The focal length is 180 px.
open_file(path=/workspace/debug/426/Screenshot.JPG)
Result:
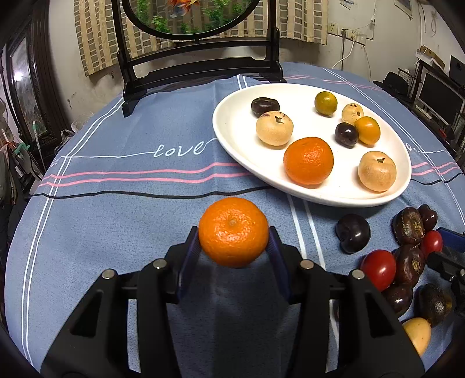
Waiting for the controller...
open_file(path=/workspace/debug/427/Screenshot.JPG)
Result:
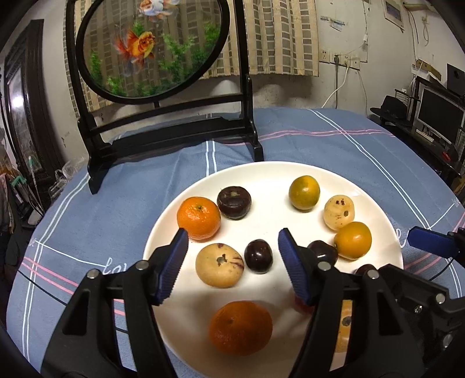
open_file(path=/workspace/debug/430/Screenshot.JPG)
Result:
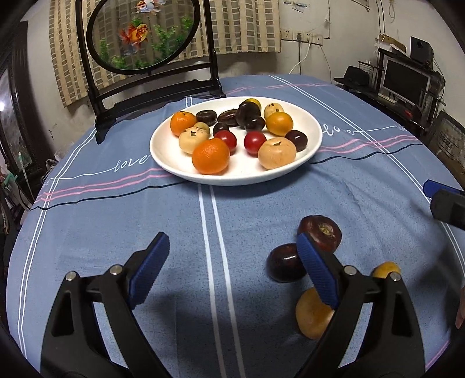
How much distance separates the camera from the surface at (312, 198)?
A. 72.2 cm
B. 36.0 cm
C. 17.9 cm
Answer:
C.
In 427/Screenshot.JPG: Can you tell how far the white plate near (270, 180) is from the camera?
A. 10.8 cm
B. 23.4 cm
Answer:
B.
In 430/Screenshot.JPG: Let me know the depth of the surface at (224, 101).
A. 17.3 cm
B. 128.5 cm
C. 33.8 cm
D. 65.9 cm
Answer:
C.
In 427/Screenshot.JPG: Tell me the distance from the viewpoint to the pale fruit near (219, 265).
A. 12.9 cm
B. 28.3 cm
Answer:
A.
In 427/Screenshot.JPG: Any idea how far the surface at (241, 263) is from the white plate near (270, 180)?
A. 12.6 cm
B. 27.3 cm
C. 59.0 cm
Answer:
A.
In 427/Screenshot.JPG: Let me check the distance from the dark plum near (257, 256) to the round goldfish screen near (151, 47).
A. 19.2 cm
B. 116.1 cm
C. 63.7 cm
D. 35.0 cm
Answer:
D.
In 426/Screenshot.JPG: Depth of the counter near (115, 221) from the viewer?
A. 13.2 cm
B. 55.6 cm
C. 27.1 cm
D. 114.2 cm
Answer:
A.
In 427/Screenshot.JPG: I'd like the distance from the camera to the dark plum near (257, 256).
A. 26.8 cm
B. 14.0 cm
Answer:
B.
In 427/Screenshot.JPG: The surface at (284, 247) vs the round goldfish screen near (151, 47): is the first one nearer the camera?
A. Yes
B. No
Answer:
A.
